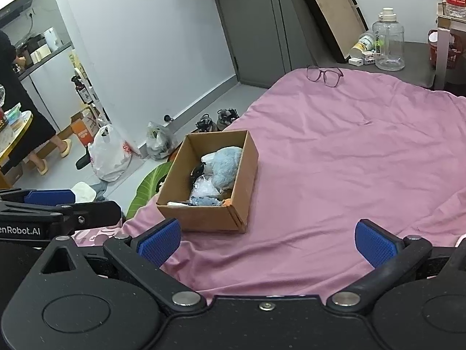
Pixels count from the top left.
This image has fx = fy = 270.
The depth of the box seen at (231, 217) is 46 centimetres.
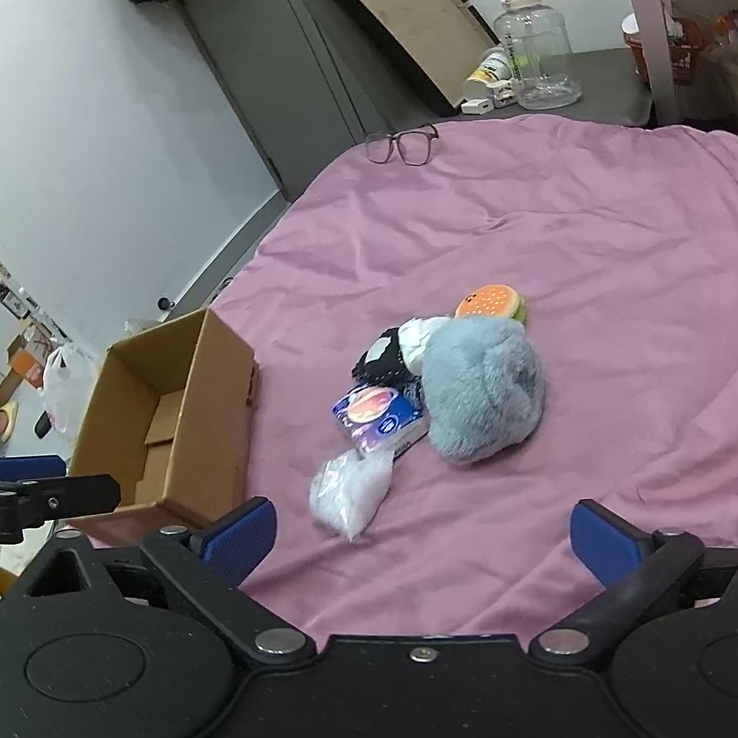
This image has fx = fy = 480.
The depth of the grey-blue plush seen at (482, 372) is 29 centimetres.
